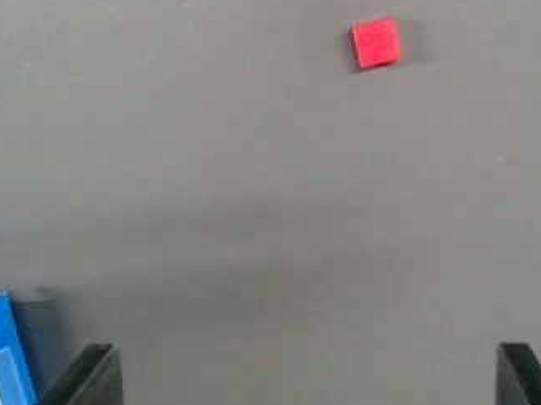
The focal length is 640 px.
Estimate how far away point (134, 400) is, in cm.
67.8
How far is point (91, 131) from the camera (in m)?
0.616
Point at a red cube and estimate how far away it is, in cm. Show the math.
Pixel: (376, 38)
Opposite edges: (371, 20), (381, 63)
Size in the image = √((381 − 371)² + (63 − 20)²) = 44 px
Physical size ≈ 3.8 cm
Distance from the camera = focal length × physical size / size in the image = 640 × 3.8 / 44 = 55.3 cm
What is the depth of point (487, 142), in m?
0.594
